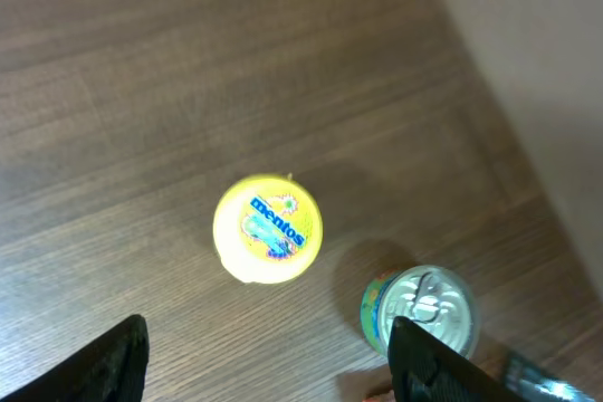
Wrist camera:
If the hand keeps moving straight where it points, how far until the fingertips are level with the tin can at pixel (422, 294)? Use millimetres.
132

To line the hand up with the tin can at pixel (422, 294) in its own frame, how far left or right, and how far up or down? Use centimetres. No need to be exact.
11 right, 9 down

